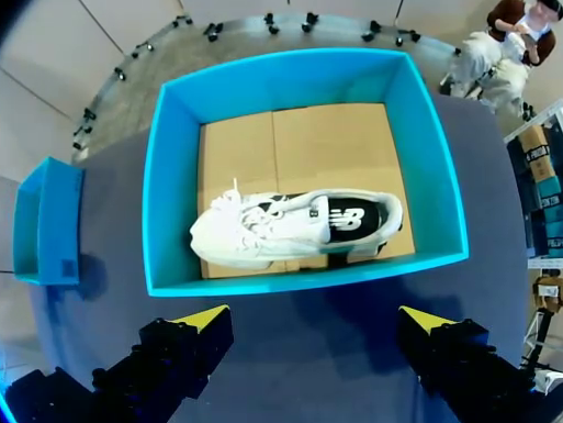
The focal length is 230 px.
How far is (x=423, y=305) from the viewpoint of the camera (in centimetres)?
30.8

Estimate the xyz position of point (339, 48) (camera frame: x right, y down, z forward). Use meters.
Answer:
(0.072, -0.232, 0.260)

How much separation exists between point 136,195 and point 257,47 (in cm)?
158.0

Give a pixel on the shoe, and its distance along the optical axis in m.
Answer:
(294, 225), 0.256 m

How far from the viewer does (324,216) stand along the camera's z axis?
24.3 centimetres

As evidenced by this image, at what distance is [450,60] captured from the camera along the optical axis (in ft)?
4.138

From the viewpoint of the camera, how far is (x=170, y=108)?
0.999 feet

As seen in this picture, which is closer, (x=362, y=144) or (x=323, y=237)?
(x=323, y=237)

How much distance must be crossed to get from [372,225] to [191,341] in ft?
0.886

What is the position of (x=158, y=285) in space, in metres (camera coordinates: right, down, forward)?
(-0.153, 0.085, 0.244)

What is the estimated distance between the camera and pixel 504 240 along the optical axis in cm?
29.9

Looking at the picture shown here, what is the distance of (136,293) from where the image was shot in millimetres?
381

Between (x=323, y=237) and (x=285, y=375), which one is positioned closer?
(x=323, y=237)

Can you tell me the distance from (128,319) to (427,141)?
0.623 m

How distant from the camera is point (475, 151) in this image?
341mm

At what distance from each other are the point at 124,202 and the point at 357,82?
20.10 inches

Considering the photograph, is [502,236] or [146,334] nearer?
[146,334]

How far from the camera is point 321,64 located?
28.5 cm
